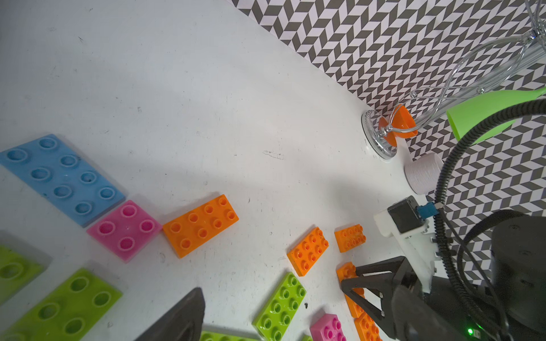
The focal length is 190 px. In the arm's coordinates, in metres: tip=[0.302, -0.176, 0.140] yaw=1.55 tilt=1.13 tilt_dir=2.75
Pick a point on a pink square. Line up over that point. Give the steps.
Pink square: pixel (125, 229)
Going straight down, the gripper lands at: (208, 294)
Offset right in the picture ≈ -0.077 m
Offset up in the picture ≈ 0.040 m
Picture right, in the arm's axes = (cos(yaw), sin(yaw)) = (cos(1.55), sin(1.55)) = (0.021, 1.000)
Picture up, in the arm's axes = (-sin(yaw), cos(yaw)) = (-1.000, 0.021)
Move = offset right × picture right + offset up × picture up = -0.077 × (0.021, 1.000) + 0.040 × (-1.000, 0.021) = (-0.042, -0.076) m
Goal = tip + move = (0.302, -0.176) + (-0.042, -0.076) = (0.260, -0.252) m
Length of the move = √((-0.042)² + (-0.076)²) = 0.087 m
Already lined up (within 0.02 m)? 0.087 ≥ 0.02, so no
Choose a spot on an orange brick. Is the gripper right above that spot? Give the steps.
Orange brick: pixel (201, 225)
Going straight down, the gripper lands at: (208, 294)
Offset right in the picture ≈ -0.021 m
Offset up in the picture ≈ 0.055 m
Picture right, in the arm's axes = (cos(yaw), sin(yaw)) = (cos(1.55), sin(1.55)) = (0.021, 1.000)
Picture up, in the arm's axes = (-sin(yaw), cos(yaw)) = (-1.000, 0.021)
Move = offset right × picture right + offset up × picture up = -0.021 × (0.021, 1.000) + 0.055 × (-1.000, 0.021) = (-0.055, -0.020) m
Goal = tip + move = (0.302, -0.176) + (-0.055, -0.020) = (0.247, -0.196) m
Length of the move = √((-0.055)² + (-0.020)²) = 0.059 m
Lined up (within 0.02 m)? 0.059 ≥ 0.02, so no
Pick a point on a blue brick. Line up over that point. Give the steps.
Blue brick: pixel (62, 177)
Going straight down, the gripper lands at: (208, 294)
Offset right in the picture ≈ -0.125 m
Offset up in the picture ≈ 0.070 m
Picture right, in the arm's axes = (cos(yaw), sin(yaw)) = (cos(1.55), sin(1.55)) = (0.021, 1.000)
Picture up, in the arm's axes = (-sin(yaw), cos(yaw)) = (-1.000, 0.021)
Move = offset right × picture right + offset up × picture up = -0.125 × (0.021, 1.000) + 0.070 × (-1.000, 0.021) = (-0.073, -0.124) m
Goal = tip + move = (0.302, -0.176) + (-0.073, -0.124) = (0.229, -0.300) m
Length of the move = √((-0.073)² + (-0.124)²) = 0.144 m
Already lined up (within 0.02 m)? 0.144 ≥ 0.02, so no
